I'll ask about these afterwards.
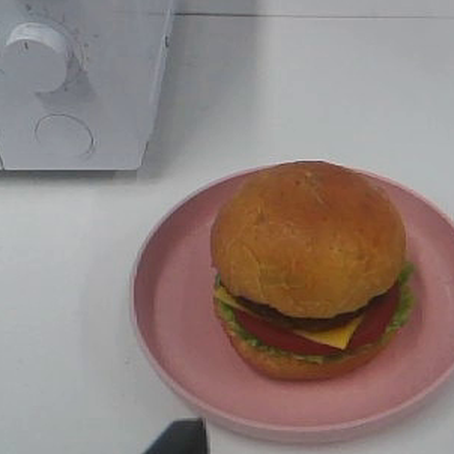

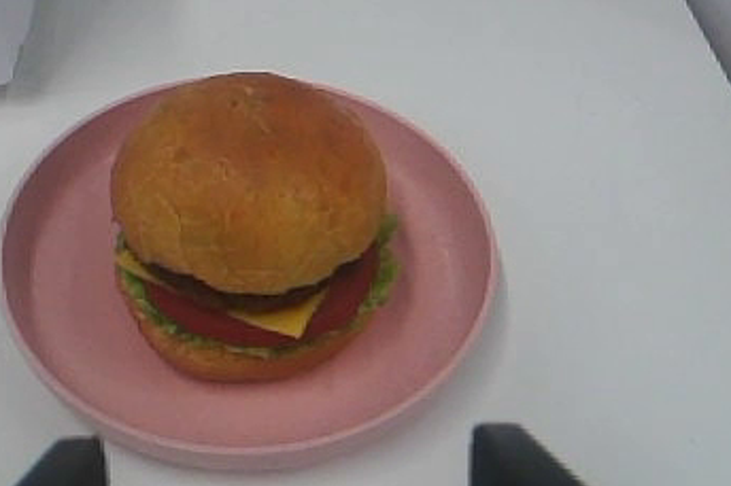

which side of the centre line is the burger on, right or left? left
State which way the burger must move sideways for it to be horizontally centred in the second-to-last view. left
